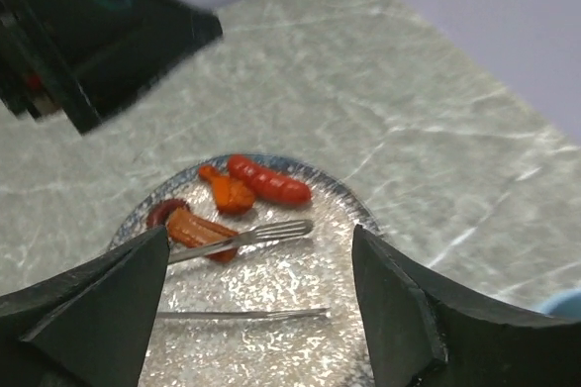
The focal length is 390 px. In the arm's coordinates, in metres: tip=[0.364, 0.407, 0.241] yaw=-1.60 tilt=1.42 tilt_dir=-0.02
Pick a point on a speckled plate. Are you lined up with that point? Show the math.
Speckled plate: at (215, 373)
Where the gripper would land if it went straight down: (283, 341)
Error right in the picture ≈ -0.058 m
Error up in the picture ≈ -0.026 m
Picture right, in the arm's axes = (cos(yaw), sin(yaw)) = (cos(-1.60), sin(-1.60)) = (-0.029, -1.000)
Picture up, in the arm's axes = (-sin(yaw), cos(yaw)) = (1.000, -0.029)
Move = error right × picture right + error up × picture up = -0.058 × (-0.029, -1.000) + (-0.026) × (1.000, -0.029) = (-0.024, 0.059) m
Goal = tip + move = (0.364, 0.407) + (-0.024, 0.059) = (0.340, 0.466) m
Length of the move = √((-0.024)² + 0.059²) = 0.064 m
Lined up (within 0.02 m)? 0.064 ≥ 0.02, so no
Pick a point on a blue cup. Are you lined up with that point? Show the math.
Blue cup: at (564, 304)
Where the gripper would land if it went straight down: (283, 341)
Error right in the picture ≈ 0.156 m
Error up in the picture ≈ -0.005 m (as if seen from straight overhead; perspective puts the point's pixel above the landing spot)
Picture right, in the arm's axes = (cos(yaw), sin(yaw)) = (cos(-1.60), sin(-1.60)) = (-0.029, -1.000)
Picture up, in the arm's axes = (-sin(yaw), cos(yaw)) = (1.000, -0.029)
Move = error right × picture right + error up × picture up = 0.156 × (-0.029, -1.000) + (-0.005) × (1.000, -0.029) = (-0.010, -0.156) m
Goal = tip + move = (0.364, 0.407) + (-0.010, -0.156) = (0.354, 0.251) m
Length of the move = √((-0.010)² + (-0.156)²) = 0.156 m
Lined up (within 0.02 m)? 0.156 ≥ 0.02, so no
